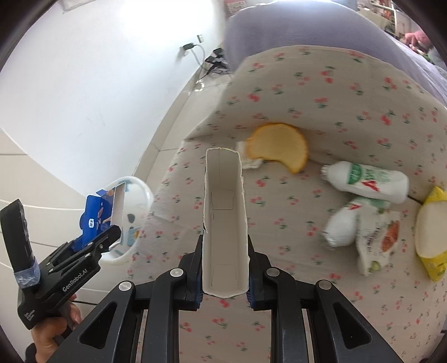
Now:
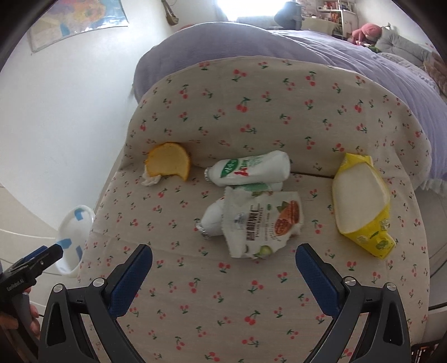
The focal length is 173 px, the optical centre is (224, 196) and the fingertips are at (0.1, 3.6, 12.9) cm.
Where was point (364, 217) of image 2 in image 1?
[438, 248]
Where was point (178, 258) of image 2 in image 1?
[287, 266]
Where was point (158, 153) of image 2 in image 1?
[266, 132]
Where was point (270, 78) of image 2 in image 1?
[411, 101]
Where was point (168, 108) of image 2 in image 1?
[302, 85]
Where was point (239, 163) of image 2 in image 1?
[362, 171]
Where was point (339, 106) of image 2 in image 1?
[442, 144]
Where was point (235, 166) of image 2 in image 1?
[361, 174]
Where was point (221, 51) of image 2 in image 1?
[369, 47]
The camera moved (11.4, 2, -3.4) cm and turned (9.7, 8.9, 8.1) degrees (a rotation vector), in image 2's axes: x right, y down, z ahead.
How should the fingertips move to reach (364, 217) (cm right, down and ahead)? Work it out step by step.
Same point in image 1: (438, 248)
Lens distortion: too large to triangulate
Depth by eye ~ 13.3 cm
Right of the camera ~ 14.3 cm
Down from the camera ~ 2.2 cm
From the fingertips = (right, down, depth) - fingertips = (14.3, 2.2, 13.3) - (0.1, 3.6, 12.9) = (14.2, -1.4, 0.4) cm
Between the fingers? no
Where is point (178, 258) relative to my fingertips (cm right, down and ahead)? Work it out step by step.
Same point in image 1: (287, 266)
Lens distortion: too large to triangulate
Depth by eye ~ 20.0 cm
Right of the camera ~ -5.8 cm
Down from the camera ~ 7.8 cm
From the fingertips = (right, down, depth) - fingertips = (-5.8, 7.8, 20.0) - (0.1, 3.6, 12.9) = (-5.9, 4.2, 7.1) cm
Between the fingers? no
